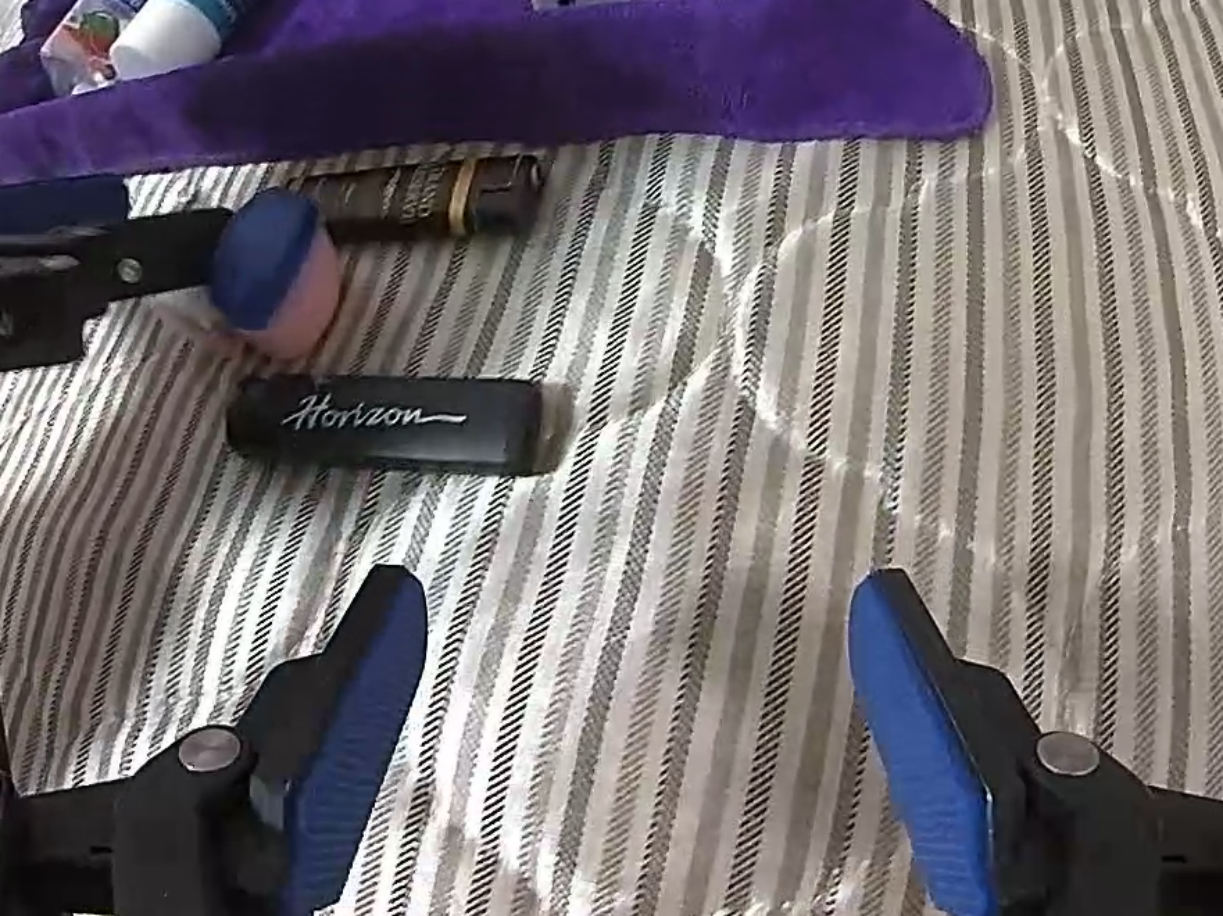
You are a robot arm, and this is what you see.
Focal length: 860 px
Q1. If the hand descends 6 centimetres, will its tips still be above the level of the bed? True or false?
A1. false

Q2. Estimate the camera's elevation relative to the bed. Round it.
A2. 16 centimetres

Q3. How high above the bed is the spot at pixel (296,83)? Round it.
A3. 3 centimetres

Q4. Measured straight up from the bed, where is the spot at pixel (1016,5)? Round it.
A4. 0 centimetres

